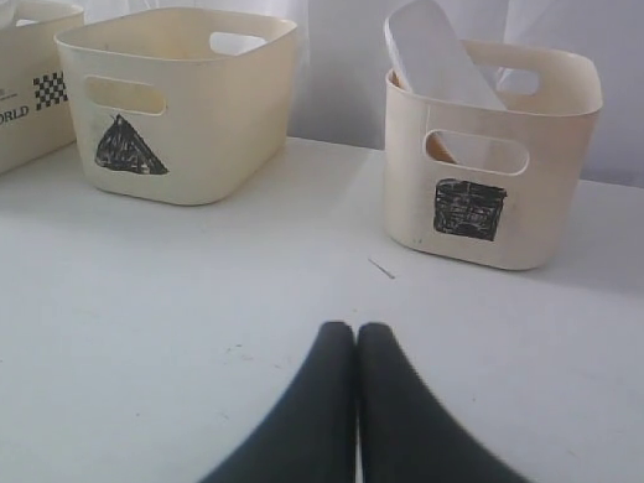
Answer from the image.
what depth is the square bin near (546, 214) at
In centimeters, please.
46.9 centimeters
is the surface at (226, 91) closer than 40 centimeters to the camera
nope
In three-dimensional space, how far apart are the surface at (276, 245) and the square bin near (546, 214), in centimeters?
22.8 centimeters
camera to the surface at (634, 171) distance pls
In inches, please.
29.6 inches
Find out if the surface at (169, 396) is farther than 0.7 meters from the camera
nope
